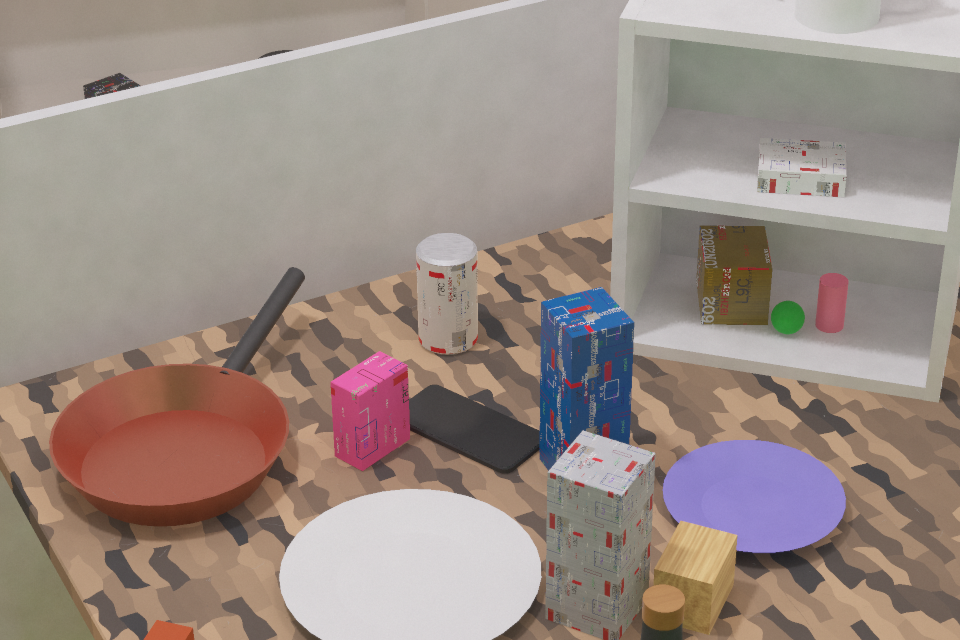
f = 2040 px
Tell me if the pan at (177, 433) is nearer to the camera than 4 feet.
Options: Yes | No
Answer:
No
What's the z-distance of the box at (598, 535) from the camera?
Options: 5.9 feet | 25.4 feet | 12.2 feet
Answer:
5.9 feet
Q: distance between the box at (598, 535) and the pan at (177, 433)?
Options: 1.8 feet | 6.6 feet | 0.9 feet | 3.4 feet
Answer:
1.8 feet
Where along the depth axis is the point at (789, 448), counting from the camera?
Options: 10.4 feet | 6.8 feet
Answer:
6.8 feet
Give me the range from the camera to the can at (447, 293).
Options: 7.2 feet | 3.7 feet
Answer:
7.2 feet
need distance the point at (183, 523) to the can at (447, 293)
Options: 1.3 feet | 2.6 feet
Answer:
1.3 feet
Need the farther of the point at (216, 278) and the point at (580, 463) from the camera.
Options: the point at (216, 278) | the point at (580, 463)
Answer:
the point at (216, 278)
